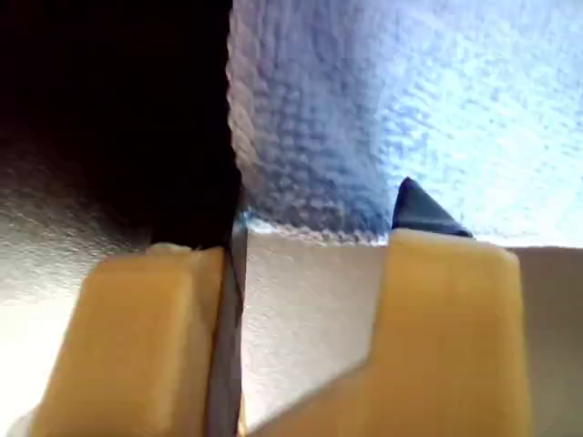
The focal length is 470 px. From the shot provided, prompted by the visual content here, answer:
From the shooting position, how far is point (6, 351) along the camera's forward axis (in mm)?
161

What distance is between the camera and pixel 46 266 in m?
0.154

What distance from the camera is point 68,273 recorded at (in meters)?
0.156

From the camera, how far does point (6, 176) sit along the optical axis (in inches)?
5.52

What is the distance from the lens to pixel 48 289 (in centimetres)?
15.7

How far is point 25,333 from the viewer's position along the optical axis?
160 millimetres
